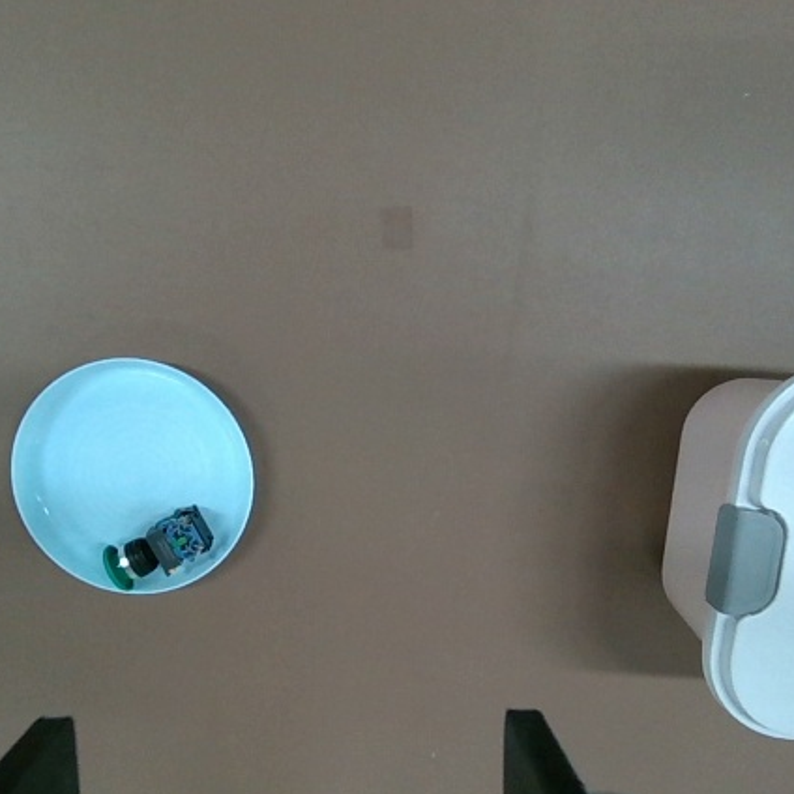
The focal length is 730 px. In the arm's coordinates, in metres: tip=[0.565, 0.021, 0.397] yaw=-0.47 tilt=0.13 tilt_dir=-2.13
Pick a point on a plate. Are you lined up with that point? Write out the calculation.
Plate: at (111, 446)
Spot straight below the gripper: (332, 421)
Error right in the picture: about -0.173 m
Error up in the picture: about -0.016 m
Picture right, in the arm's axes = (cos(yaw), sin(yaw)) = (cos(-0.47), sin(-0.47)) = (0.892, -0.453)
Picture up, in the arm's axes = (-sin(yaw), cos(yaw)) = (0.453, 0.892)
Move = error right * picture right + error up * picture up = -0.173 * (0.892, -0.453) + (-0.016) * (0.453, 0.892) = (-0.162, 0.064) m
Target = tip + move = (0.565, 0.021) + (-0.162, 0.064) = (0.403, 0.085) m
Distance to move = sqrt((-0.162)^2 + 0.064^2) = 0.174 m
Lined up (within 0.02 m)? 0.174 >= 0.02, so no
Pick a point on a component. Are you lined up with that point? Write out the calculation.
Component: at (167, 545)
Spot straight below the gripper: (332, 421)
Error right in the picture: about -0.126 m
Error up in the picture: about -0.087 m
Picture right, in the arm's axes = (cos(yaw), sin(yaw)) = (cos(-0.47), sin(-0.47)) = (0.892, -0.453)
Picture up, in the arm's axes = (-sin(yaw), cos(yaw)) = (0.453, 0.892)
Move = error right * picture right + error up * picture up = -0.126 * (0.892, -0.453) + (-0.087) * (0.453, 0.892) = (-0.152, -0.021) m
Target = tip + move = (0.565, 0.021) + (-0.152, -0.021) = (0.413, 0.000) m
Distance to move = sqrt((-0.152)^2 + (-0.021)^2) = 0.153 m
Lined up (within 0.02 m)? 0.153 >= 0.02, so no
